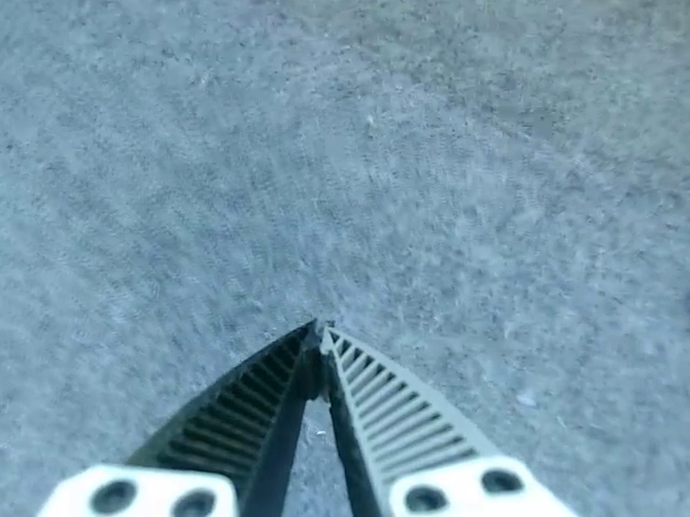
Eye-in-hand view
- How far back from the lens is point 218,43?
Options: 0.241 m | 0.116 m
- 0.241 m
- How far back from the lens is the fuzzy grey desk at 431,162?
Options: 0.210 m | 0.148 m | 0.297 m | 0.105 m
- 0.210 m
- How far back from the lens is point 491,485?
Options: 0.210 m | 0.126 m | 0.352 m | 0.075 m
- 0.075 m
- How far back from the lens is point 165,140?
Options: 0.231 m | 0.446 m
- 0.231 m
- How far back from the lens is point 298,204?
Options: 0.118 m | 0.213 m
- 0.213 m
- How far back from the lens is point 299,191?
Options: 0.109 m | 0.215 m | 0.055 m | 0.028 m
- 0.215 m
